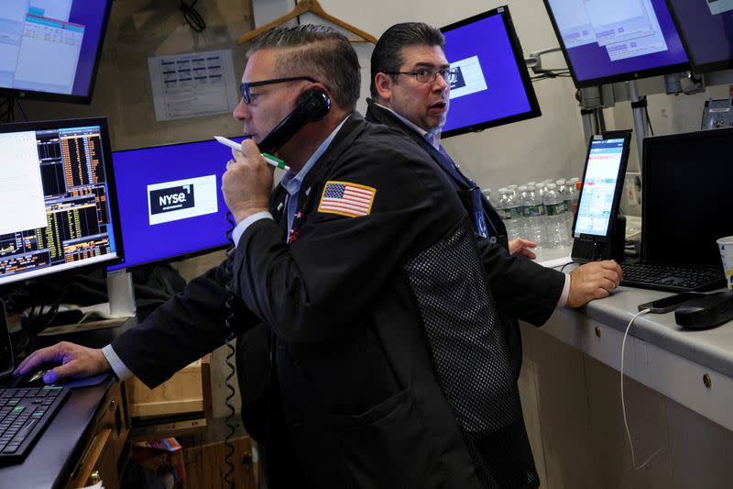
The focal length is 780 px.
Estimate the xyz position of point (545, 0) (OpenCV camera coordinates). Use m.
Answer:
(0.57, -0.78, 2.49)

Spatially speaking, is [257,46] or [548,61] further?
[548,61]

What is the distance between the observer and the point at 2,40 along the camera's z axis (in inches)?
87.4

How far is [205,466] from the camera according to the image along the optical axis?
9.77 feet

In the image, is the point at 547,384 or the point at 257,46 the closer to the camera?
the point at 257,46

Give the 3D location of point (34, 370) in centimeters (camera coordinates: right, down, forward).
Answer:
(-69, 26, 162)

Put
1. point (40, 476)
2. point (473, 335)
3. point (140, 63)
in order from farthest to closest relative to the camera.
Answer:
point (140, 63) → point (473, 335) → point (40, 476)

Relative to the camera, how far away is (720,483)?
2.09 m

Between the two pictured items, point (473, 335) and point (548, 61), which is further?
point (548, 61)

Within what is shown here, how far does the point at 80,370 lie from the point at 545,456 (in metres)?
1.71

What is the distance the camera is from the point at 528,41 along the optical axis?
10.6 feet

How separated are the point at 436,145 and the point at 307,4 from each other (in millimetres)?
898

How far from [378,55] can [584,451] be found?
1.53 meters

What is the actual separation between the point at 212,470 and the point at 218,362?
0.43 metres

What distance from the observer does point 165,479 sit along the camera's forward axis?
2395 millimetres

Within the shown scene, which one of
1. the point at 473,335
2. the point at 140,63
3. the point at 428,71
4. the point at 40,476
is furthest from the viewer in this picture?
the point at 140,63

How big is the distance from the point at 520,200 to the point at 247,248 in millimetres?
1905

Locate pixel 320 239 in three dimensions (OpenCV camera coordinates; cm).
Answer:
(-7, -1, 123)

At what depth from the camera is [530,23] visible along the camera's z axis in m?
3.22

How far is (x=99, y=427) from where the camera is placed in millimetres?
1563

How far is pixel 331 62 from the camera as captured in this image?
4.85 ft

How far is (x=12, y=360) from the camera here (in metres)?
1.71

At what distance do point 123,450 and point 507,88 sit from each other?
5.87 ft
